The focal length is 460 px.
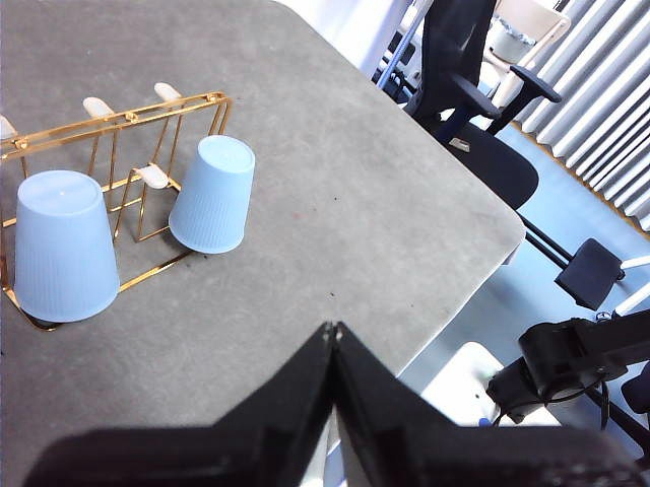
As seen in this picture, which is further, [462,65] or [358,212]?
[462,65]

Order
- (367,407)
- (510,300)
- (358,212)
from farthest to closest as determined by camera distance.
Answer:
(510,300) > (358,212) > (367,407)

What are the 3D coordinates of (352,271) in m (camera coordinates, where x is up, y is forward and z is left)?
(-0.038, 0.640, -0.028)

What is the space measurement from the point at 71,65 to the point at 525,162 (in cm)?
175.9

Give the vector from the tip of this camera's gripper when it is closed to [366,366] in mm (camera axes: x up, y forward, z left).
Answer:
(0, -32, -7)

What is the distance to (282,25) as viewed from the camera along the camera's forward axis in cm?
100.8

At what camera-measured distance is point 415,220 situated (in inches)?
30.54

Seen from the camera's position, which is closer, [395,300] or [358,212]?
[395,300]

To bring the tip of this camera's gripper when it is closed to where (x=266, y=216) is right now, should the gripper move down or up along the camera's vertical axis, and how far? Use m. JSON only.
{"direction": "up", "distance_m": 0.065}

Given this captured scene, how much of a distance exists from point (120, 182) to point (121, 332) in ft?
0.651

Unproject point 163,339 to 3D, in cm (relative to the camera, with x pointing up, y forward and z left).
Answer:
(-9.6, 46.5, 17.0)

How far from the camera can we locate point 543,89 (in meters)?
1.700

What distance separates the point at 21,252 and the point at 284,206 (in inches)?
14.19

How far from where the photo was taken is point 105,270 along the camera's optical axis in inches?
15.43

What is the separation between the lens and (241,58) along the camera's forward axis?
0.853 m

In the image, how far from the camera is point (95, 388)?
0.410 m

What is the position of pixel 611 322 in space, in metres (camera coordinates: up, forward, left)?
(-0.090, 0.535, -0.322)

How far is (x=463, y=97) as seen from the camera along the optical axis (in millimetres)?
1504

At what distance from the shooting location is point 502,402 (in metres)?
0.589

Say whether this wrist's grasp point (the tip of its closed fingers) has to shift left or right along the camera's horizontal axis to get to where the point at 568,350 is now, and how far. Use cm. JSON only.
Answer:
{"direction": "right", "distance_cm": 27.2}

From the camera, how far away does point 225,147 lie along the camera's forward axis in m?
0.473

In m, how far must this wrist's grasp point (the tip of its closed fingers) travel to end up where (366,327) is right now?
0.464

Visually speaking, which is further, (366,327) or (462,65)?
(462,65)

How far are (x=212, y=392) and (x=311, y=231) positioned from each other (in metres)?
0.273

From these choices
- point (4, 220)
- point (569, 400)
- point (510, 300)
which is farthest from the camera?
point (510, 300)

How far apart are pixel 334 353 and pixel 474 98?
1.498m

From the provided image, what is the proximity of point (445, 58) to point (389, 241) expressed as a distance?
1.128m
